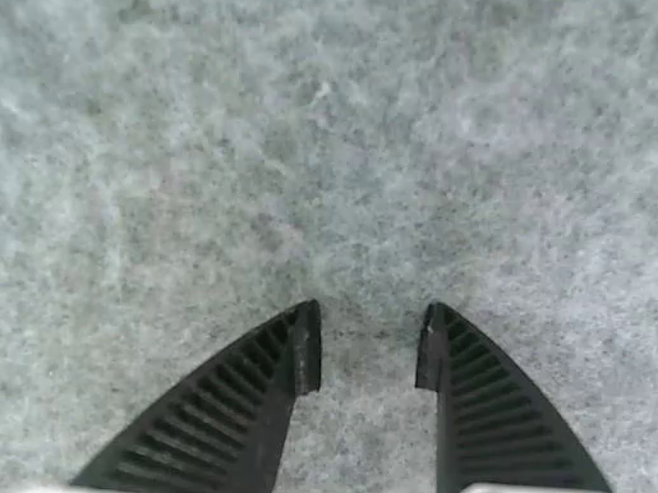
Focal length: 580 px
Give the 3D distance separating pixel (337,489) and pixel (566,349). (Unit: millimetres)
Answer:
56 mm
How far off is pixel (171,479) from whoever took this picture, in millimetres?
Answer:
80 mm
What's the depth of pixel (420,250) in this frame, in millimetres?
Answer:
111 mm
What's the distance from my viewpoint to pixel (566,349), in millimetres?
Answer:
116 mm
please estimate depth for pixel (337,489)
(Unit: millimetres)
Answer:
126 mm
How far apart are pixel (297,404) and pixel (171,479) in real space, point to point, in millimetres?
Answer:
43 mm
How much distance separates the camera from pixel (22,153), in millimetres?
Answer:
104 mm
